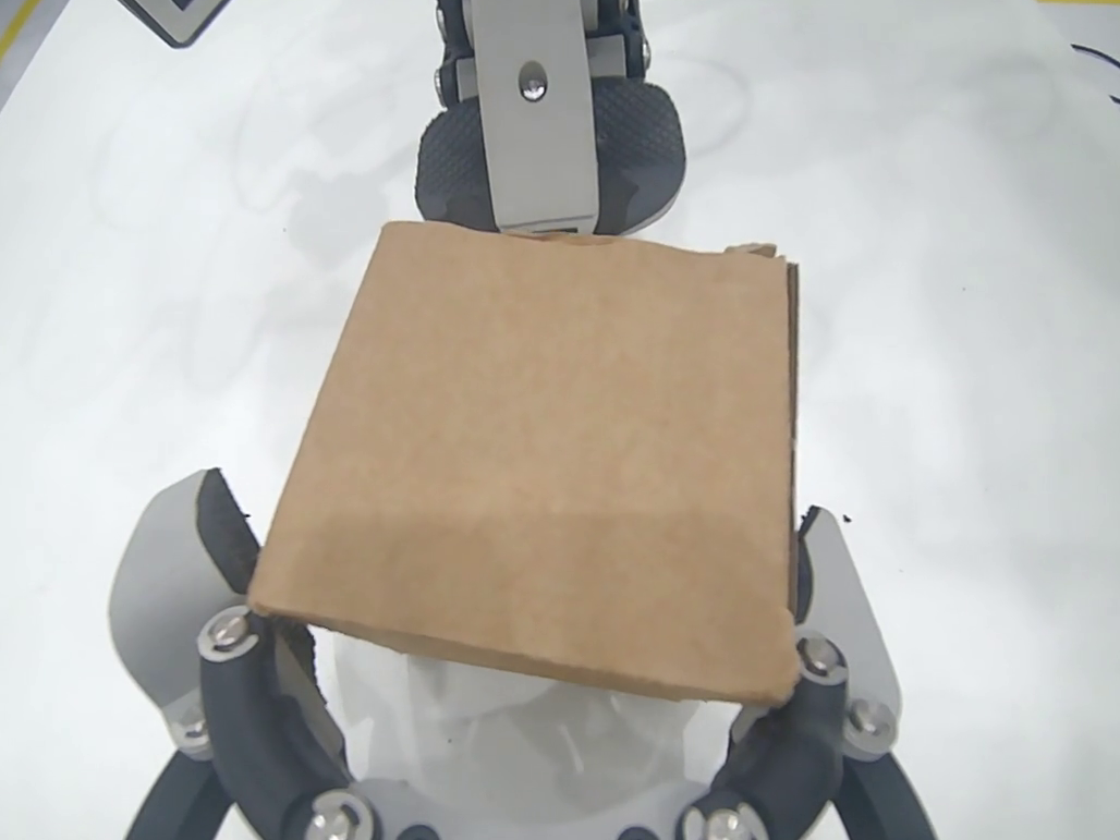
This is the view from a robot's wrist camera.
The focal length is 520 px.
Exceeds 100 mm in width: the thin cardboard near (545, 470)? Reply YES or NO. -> NO.
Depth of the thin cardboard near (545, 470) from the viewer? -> 3.2 in.
